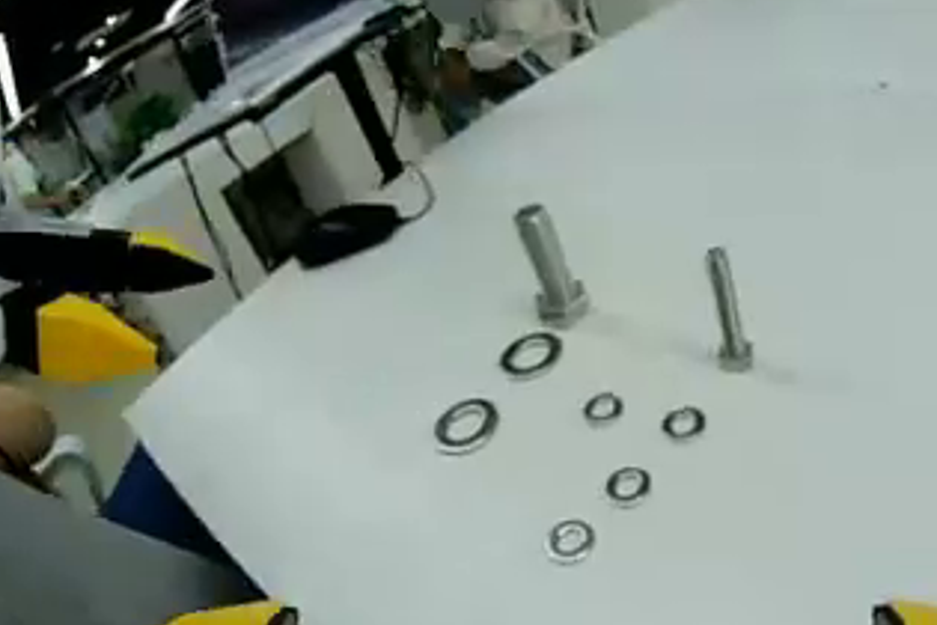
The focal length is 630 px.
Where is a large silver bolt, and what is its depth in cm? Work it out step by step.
Position in the image: (560, 296)
Edge pixels: (538, 206), (567, 321)
Size in the image = √((567 − 538)² + (321 − 206)²) = 119 px
True size ≈ 6.6 cm
Distance from the camera = focal length × true size ÷ size in the image = 630 × 6.6 ÷ 119 = 34.9 cm
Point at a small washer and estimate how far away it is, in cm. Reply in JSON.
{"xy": [468, 424], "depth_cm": 31.2}
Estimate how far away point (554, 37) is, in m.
2.111
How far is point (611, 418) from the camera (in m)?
0.282
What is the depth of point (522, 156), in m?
0.598
